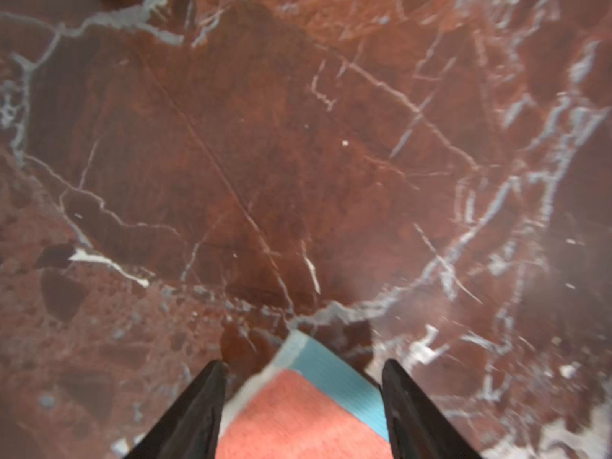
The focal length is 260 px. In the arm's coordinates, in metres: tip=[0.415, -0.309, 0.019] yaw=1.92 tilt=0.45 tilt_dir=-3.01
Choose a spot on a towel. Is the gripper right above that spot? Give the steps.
Towel: at (303, 410)
Going straight down, the gripper lands at: (299, 366)
Offset right in the image ≈ 0.002 m
Offset up in the image ≈ -0.018 m
Image right, in the arm's axes = (cos(yaw), sin(yaw)) = (cos(1.92), sin(1.92)) = (-0.342, 0.940)
Image up, in the arm's axes = (-sin(yaw), cos(yaw)) = (-0.940, -0.342)
Move = offset right × image right + offset up × image up = 0.002 × (-0.342, 0.940) + (-0.018) × (-0.940, -0.342) = (0.016, 0.008) m
Goal = tip + move = (0.415, -0.309) + (0.016, 0.008) = (0.431, -0.301) m
Distance to move = √(0.016² + 0.008²) = 0.018 m
Lined up (within 0.02 m)? 0.018 < 0.02, so yes
